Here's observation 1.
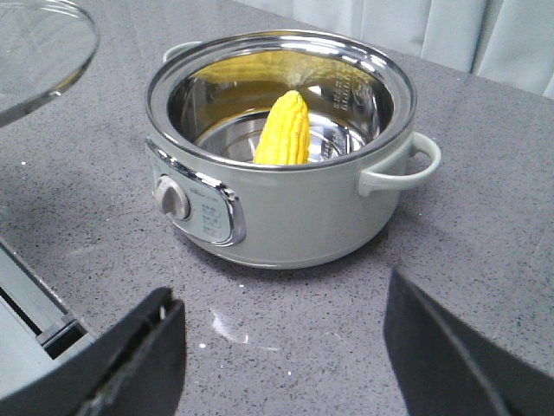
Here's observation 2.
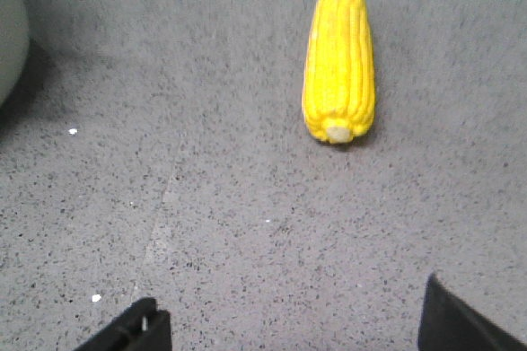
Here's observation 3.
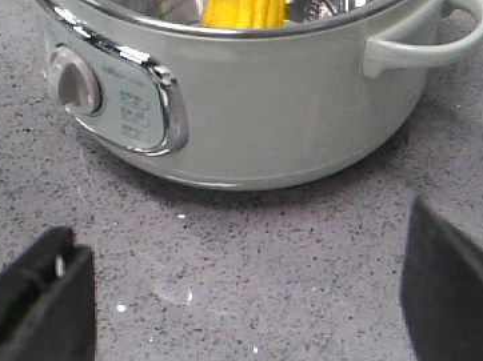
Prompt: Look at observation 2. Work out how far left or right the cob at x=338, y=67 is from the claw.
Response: Right by 3.3 centimetres

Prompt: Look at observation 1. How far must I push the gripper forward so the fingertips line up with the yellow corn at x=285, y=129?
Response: 30.3 centimetres

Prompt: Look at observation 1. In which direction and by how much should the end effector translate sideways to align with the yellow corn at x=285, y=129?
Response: Right by 0.6 centimetres

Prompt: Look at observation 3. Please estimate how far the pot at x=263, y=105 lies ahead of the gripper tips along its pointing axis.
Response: 20.2 centimetres

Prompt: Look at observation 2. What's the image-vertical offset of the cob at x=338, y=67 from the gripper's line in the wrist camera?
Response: Up by 5.2 centimetres

